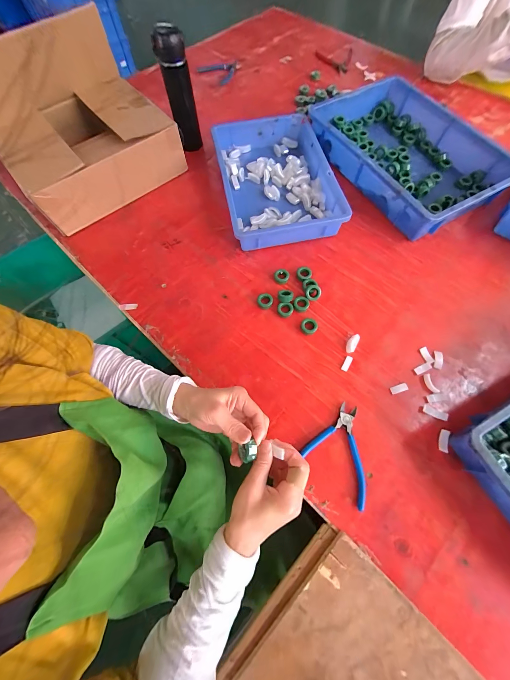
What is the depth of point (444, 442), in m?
0.408
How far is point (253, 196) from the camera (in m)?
0.574
